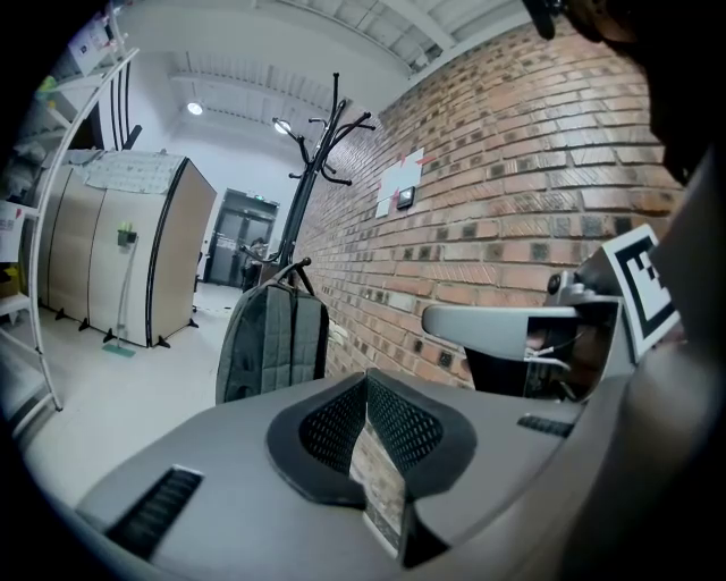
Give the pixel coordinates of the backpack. (272, 347)
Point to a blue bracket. Not in frame.
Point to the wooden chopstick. No wooden chopstick in view.
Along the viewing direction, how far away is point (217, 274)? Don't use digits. Three hundred ninety-one centimetres.
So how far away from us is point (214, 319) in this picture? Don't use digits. Two hundred thirteen centimetres.
